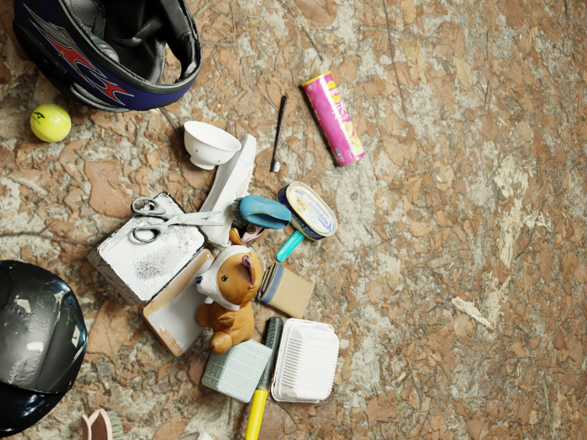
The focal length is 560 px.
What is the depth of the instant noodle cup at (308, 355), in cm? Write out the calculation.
Opposite edges: (314, 321), (298, 402)
Physical span ≈ 17.4 cm
Span in the image = √((314 − 298)² + (402 − 321)²) = 83 px
Depth = focal length × physical span ÷ span in the image = 560 × 17.4 ÷ 83 = 117.4 cm
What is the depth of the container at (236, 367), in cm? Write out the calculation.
Opposite edges: (252, 339), (226, 395)
Physical span ≈ 11.9 cm
Span in the image = √((252 − 226)² + (395 − 339)²) = 62 px
Depth = focal length × physical span ÷ span in the image = 560 × 11.9 ÷ 62 = 107.5 cm
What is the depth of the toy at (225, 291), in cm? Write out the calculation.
Opposite edges: (231, 229), (231, 347)
Physical span ≈ 20.8 cm
Span in the image = 347 − 229 = 118 px
Depth = focal length × physical span ÷ span in the image = 560 × 20.8 ÷ 118 = 98.7 cm
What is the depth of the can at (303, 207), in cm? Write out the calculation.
Opposite edges: (287, 185), (327, 236)
Physical span ≈ 14.3 cm
Span in the image = √((327 − 287)² + (236 − 185)²) = 65 px
Depth = focal length × physical span ÷ span in the image = 560 × 14.3 ÷ 65 = 123.2 cm
